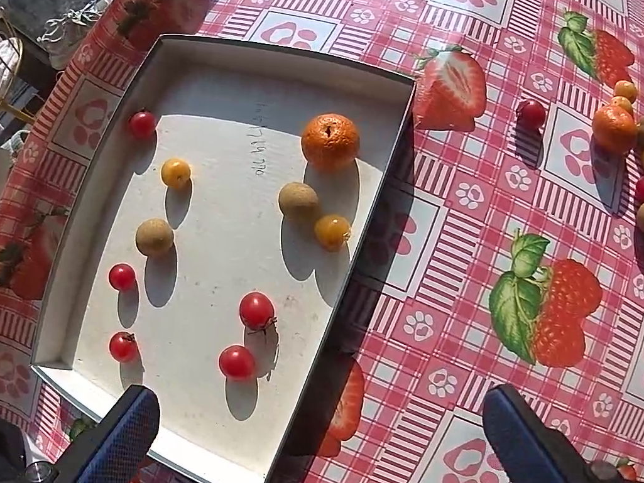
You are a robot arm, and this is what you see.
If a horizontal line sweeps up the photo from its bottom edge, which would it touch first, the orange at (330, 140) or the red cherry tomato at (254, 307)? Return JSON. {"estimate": "the red cherry tomato"}
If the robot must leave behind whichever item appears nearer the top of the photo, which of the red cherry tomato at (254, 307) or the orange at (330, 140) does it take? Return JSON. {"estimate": "the red cherry tomato"}
